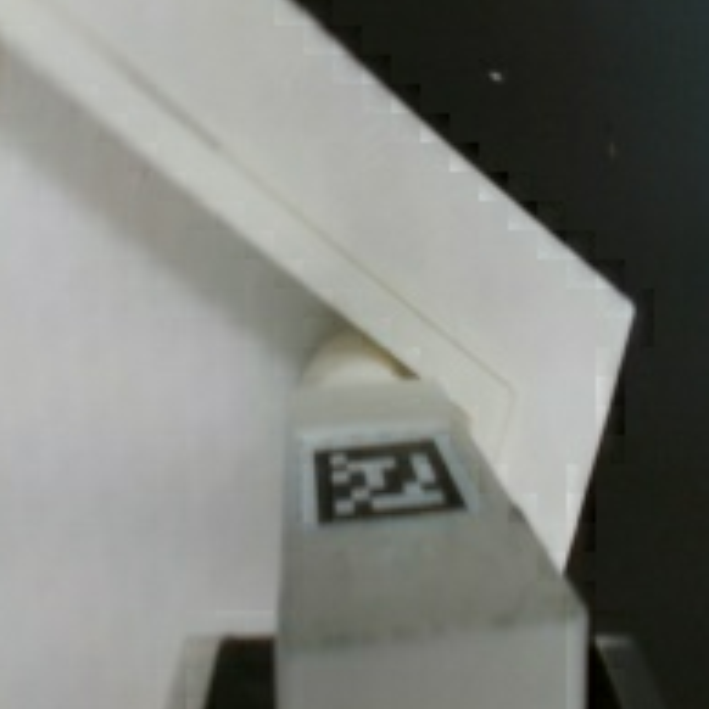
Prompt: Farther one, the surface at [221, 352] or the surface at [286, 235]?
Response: The surface at [221, 352]

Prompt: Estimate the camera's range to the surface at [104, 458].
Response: 0.148 metres

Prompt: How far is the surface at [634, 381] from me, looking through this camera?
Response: 0.156 metres

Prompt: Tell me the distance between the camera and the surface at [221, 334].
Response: 0.147 metres

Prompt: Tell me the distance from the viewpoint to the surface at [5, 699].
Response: 0.152 metres

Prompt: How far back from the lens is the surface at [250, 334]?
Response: 0.148 metres

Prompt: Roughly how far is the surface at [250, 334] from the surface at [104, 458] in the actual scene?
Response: 0.041 metres

